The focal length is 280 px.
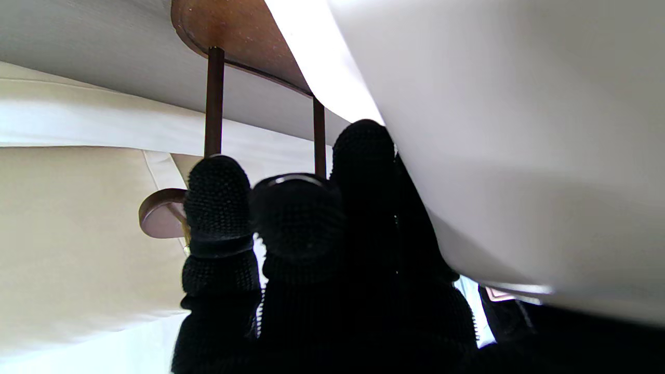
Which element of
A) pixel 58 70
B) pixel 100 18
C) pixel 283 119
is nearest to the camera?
pixel 100 18

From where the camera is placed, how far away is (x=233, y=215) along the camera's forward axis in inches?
3.74

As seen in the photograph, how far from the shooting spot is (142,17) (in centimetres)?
25.1

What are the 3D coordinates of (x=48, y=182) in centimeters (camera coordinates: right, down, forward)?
(-31.8, -0.2, 30.6)

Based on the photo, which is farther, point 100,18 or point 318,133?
point 318,133

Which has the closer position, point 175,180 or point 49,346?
point 49,346

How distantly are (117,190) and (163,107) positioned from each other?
13.9cm

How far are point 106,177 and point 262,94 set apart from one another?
0.217 meters

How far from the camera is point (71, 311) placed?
0.290 m

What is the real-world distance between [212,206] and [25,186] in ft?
1.146

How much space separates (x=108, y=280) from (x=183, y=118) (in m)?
0.240

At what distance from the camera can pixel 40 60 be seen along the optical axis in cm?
29.9

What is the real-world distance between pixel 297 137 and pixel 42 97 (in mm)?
366

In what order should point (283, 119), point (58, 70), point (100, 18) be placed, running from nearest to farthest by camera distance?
point (100, 18)
point (58, 70)
point (283, 119)

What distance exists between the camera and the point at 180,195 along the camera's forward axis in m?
0.225

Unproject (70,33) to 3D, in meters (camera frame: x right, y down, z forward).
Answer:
(-0.255, -0.143, 0.264)

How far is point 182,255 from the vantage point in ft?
1.242

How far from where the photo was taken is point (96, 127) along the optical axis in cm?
34.8

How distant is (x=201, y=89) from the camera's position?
37.6cm

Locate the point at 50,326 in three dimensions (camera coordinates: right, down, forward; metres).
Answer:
(-0.288, 0.142, 0.277)

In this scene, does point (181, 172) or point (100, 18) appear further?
point (181, 172)

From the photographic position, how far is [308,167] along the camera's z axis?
62.9 cm

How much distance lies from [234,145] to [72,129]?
8.43 inches
